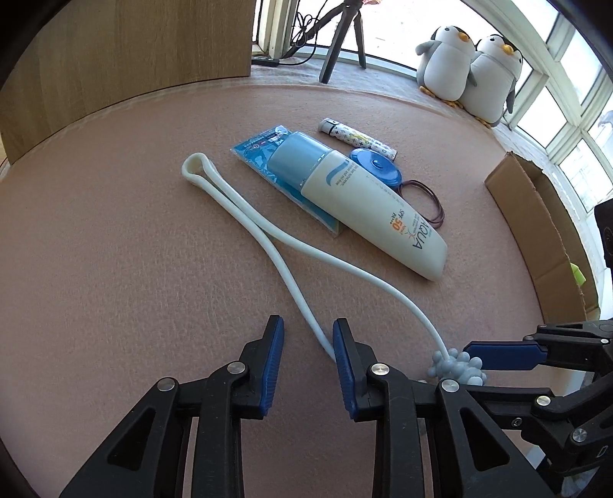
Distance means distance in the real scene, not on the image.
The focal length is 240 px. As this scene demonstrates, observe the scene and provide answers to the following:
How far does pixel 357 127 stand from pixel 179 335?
0.850ft

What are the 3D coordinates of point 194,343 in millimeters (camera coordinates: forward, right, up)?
(114, -63, -45)

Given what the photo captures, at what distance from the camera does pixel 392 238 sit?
141 millimetres

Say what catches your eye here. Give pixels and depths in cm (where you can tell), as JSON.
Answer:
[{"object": "wooden board", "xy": [114, 57]}, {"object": "open cardboard box", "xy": [536, 214]}, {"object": "blue packet", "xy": [256, 153], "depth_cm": 17.0}, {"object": "pink mat", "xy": [114, 268], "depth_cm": 12.0}, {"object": "sunscreen bottle", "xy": [367, 207], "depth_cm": 13.7}, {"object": "tripod", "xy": [340, 38]}]

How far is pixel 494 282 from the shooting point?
0.566 ft

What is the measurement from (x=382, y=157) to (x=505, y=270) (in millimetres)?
174

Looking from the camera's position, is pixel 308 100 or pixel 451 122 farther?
pixel 451 122

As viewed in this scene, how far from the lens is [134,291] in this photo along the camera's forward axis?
0.12 m

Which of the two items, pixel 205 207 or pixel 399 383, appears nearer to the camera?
pixel 399 383

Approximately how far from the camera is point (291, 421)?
0.10 m

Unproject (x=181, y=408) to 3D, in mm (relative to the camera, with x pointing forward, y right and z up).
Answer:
(61, -43, -51)

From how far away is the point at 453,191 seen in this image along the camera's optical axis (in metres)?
0.21

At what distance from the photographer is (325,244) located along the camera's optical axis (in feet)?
0.51

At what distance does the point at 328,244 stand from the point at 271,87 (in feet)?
0.82

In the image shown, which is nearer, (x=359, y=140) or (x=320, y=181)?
(x=320, y=181)

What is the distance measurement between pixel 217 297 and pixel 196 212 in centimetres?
6.4

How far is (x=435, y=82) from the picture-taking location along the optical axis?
1.159 ft

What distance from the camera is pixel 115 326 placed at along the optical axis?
0.11 m
